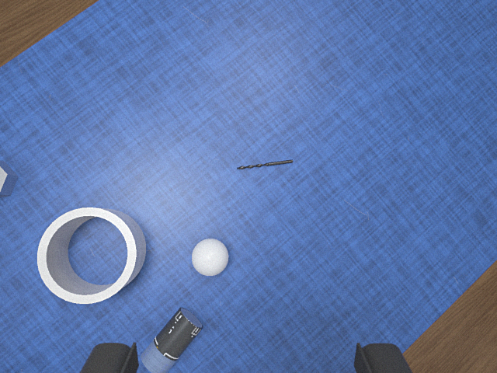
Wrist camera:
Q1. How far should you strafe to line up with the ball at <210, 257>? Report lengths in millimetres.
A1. 38 millimetres to the left

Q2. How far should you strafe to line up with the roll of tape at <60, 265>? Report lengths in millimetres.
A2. 193 millimetres to the left

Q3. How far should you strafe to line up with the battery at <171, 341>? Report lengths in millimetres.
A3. 77 millimetres to the left

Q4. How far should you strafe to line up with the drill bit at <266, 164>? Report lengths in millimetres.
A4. 23 millimetres to the right

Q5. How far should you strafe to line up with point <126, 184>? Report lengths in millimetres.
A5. 137 millimetres to the left

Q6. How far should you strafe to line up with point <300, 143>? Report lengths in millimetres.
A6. 65 millimetres to the right

